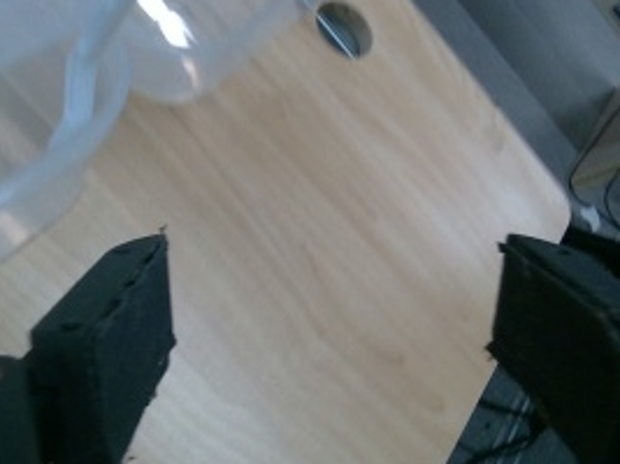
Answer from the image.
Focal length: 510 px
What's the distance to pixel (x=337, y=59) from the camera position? 36.5 cm
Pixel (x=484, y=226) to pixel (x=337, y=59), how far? 16.5 cm
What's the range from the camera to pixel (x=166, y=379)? 24.6 cm
